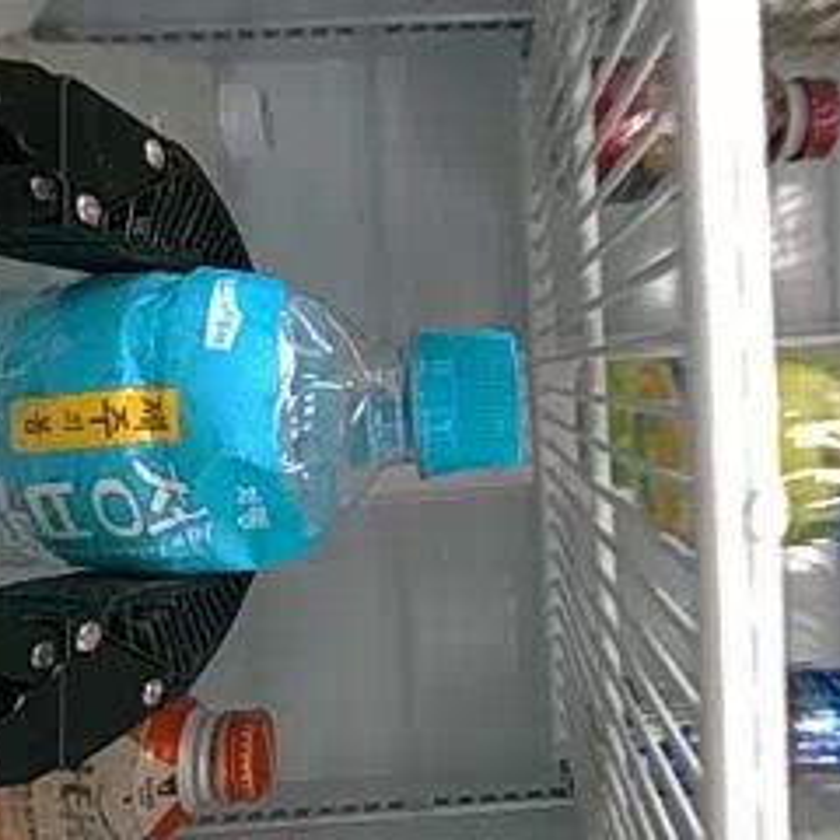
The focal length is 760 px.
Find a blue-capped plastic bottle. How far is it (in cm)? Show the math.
Location: (148, 421)
Edge pixels: (191, 274), (195, 572)
Size in pixels = √((195 - 191)² + (572 - 274)²) = 298 px
True size ≈ 5.9 cm
Depth = focal length · true size / size in pixels = 760 · 5.9 / 298 = 15.0 cm
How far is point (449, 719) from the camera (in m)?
0.488
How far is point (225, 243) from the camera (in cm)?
17.3
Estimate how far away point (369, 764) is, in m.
0.485
